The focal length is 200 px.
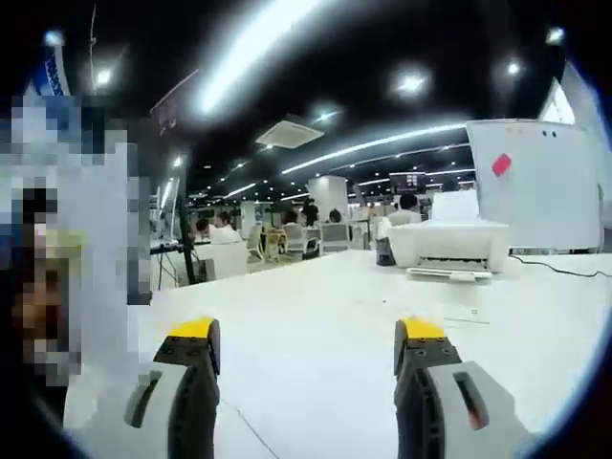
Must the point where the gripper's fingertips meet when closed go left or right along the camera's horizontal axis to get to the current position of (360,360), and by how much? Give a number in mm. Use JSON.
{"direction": "right", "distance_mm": 56}

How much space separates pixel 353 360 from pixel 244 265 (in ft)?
6.519

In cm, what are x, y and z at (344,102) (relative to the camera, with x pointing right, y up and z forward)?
(60.7, 207.7, 269.9)

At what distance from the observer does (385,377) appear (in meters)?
0.171

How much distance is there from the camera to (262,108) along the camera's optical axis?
2706mm

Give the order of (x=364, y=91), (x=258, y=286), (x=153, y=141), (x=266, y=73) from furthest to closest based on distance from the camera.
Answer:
1. (x=364, y=91)
2. (x=266, y=73)
3. (x=153, y=141)
4. (x=258, y=286)

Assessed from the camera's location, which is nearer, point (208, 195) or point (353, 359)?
point (353, 359)

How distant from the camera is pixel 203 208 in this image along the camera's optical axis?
14.925ft

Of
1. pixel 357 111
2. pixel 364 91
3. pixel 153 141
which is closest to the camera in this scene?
pixel 153 141

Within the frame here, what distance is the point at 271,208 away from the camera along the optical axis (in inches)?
199.62

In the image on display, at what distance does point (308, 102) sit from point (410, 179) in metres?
1.967

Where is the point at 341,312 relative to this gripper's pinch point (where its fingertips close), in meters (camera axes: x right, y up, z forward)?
(0.057, -0.101, 0.240)

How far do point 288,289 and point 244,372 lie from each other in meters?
0.338

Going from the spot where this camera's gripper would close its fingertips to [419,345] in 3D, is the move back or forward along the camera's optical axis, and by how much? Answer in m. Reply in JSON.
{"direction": "back", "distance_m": 0.052}

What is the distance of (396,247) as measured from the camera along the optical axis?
0.621 meters

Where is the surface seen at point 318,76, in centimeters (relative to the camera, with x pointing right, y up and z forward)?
(16.2, 208.1, 209.9)

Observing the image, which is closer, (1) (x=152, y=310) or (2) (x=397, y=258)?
(1) (x=152, y=310)

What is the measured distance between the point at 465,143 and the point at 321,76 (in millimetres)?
3883

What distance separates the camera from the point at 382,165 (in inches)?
191.41

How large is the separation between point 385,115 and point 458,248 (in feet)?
11.245

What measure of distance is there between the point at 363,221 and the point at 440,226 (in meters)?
2.836

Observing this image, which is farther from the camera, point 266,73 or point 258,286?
point 266,73

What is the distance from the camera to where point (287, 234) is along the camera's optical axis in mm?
3745

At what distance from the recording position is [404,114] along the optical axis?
9.331 ft

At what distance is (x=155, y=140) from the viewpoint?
0.690 m

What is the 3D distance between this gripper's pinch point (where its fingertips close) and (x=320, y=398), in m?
0.118

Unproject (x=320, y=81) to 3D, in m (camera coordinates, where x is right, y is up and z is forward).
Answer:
(0.193, 2.078, 2.200)
